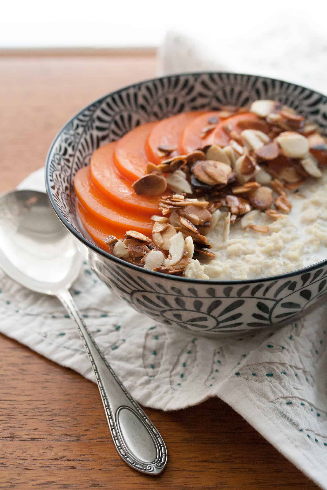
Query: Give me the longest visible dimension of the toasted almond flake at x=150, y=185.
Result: 1.7 cm
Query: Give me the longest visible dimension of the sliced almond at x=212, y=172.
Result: 1.9 cm
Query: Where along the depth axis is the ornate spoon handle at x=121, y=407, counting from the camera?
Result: 32.7 cm
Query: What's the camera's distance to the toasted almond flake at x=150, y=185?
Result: 34.9 cm
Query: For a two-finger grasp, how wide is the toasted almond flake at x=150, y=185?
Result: 1.1 cm
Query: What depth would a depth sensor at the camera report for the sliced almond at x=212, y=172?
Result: 35.6 cm
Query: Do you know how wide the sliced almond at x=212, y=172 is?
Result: 1.2 cm
